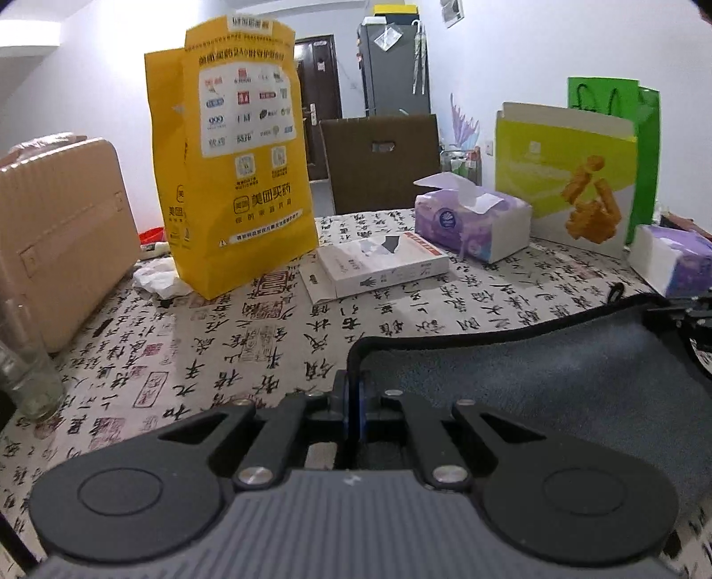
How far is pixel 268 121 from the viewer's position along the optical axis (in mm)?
309

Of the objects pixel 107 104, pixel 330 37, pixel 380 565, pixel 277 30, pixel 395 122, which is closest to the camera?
pixel 380 565

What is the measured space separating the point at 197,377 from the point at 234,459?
0.21m

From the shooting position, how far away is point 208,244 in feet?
1.09

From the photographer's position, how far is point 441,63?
2079 millimetres

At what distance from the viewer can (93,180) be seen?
1.148 feet

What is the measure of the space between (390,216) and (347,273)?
25.3cm

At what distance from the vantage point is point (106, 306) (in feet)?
1.24

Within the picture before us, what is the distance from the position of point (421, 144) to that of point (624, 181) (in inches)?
32.48

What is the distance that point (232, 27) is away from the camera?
0.744ft

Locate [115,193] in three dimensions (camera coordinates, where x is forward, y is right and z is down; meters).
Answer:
(0.412, -0.380, -0.165)

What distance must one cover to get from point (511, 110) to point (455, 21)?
1985 mm

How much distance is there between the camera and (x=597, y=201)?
0.35m

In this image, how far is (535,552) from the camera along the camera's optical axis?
0.03 m

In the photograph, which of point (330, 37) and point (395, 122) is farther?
point (330, 37)

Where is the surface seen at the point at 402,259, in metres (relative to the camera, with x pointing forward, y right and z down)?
(0.355, 0.052, -0.040)

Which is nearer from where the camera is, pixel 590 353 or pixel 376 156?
pixel 590 353

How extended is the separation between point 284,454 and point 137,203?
118.28 inches

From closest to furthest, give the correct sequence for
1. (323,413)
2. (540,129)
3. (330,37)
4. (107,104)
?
(323,413) < (540,129) < (107,104) < (330,37)

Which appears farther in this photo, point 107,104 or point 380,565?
point 107,104

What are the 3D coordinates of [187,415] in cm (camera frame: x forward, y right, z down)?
(21.8, -12.6, 8.9)

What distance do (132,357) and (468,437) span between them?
0.33 metres

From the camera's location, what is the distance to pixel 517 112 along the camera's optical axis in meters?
0.38
